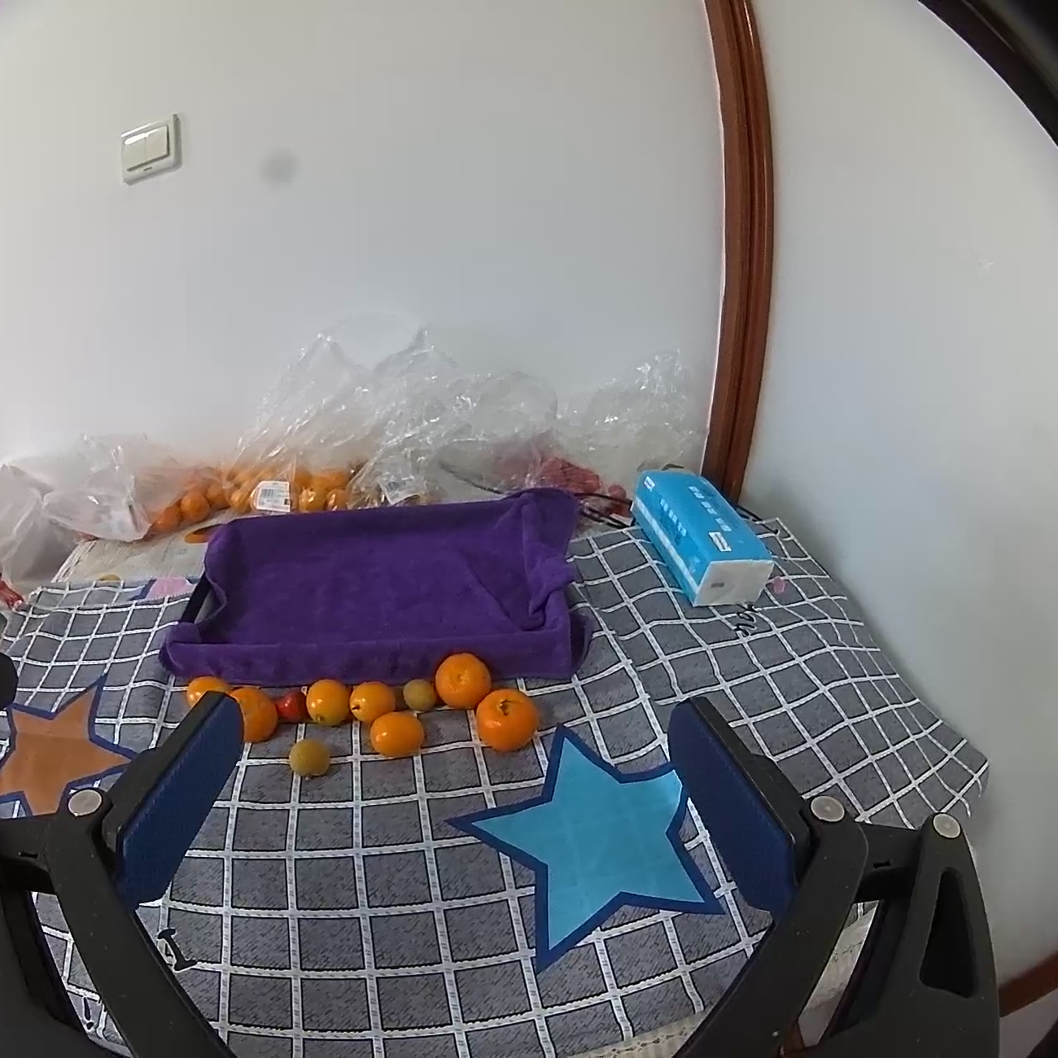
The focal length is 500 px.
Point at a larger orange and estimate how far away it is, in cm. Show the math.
Location: (462, 681)
Endpoints: (442, 701), (481, 661)
Size in pixels = sqrt((481 - 442)^2 + (701 - 661)^2) = 56 px
Actual size: about 3.9 cm
Depth = focal length * actual size / size in pixels = 500 * 3.9 / 56 = 34.8 cm
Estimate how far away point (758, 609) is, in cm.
41.7
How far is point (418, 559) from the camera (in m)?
0.501
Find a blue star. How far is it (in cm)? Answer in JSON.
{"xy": [598, 839], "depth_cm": 25.9}
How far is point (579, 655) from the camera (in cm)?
38.1
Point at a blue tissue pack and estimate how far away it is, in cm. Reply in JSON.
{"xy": [706, 545], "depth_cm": 40.3}
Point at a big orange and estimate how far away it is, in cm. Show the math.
Location: (508, 718)
Endpoints: (483, 743), (528, 697)
Size in pixels = sqrt((528 - 483)^2 + (743 - 697)^2) = 64 px
Actual size: about 4.2 cm
Depth = focal length * actual size / size in pixels = 500 * 4.2 / 64 = 32.8 cm
